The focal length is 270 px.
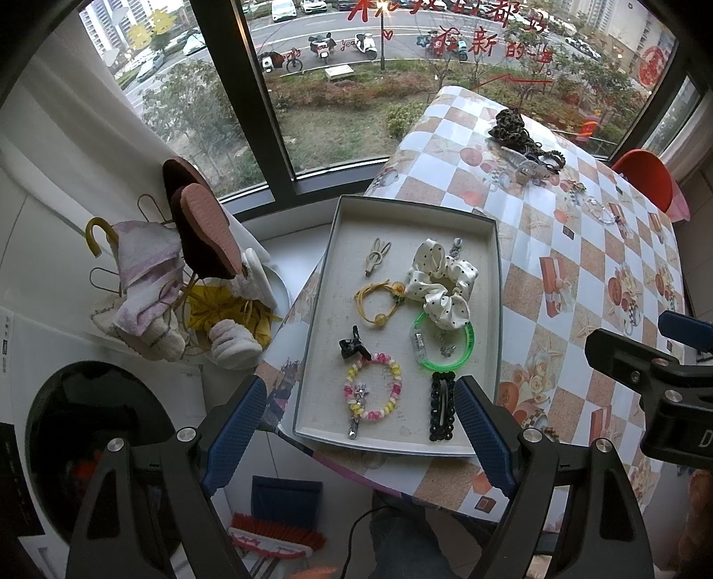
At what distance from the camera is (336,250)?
0.35 metres

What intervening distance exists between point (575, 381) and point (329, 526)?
0.83 meters

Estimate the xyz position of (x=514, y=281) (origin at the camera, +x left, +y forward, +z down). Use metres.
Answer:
(-0.212, 0.334, -0.031)

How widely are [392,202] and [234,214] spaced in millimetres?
726

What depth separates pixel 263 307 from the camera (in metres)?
0.90

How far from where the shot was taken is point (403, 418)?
28.5 centimetres

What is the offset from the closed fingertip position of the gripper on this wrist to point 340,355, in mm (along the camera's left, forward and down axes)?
(22, 179, 23)

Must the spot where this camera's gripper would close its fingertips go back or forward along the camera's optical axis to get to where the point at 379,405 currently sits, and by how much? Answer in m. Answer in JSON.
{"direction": "forward", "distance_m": 0.160}

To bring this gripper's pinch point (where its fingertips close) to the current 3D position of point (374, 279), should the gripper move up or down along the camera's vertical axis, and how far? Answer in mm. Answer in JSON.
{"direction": "up", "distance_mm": 66}

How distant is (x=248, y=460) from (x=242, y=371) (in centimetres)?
31.2

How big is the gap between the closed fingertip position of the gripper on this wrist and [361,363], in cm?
17.1

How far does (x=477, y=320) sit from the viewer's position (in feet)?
1.04

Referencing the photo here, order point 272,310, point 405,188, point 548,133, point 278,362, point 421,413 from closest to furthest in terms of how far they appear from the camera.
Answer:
point 421,413 < point 278,362 < point 405,188 < point 548,133 < point 272,310

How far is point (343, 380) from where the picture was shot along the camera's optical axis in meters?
0.30

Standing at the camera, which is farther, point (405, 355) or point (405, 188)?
point (405, 188)

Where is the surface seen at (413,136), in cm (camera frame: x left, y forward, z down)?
(-9.6, 42.4, -30.3)

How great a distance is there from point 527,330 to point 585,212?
301mm

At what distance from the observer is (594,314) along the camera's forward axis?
312 millimetres

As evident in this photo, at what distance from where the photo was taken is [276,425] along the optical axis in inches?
11.58

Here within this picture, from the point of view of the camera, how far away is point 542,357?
0.30 meters

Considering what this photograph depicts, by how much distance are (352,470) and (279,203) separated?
835 mm

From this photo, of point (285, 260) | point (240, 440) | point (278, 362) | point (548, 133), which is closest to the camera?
point (240, 440)

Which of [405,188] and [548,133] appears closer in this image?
[405,188]

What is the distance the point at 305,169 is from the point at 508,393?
92.1 cm

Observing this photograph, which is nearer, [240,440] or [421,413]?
[240,440]

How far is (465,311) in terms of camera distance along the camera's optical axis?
11.25 inches

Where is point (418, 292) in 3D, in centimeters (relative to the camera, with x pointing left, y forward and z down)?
(-6.6, 30.4, -1.3)
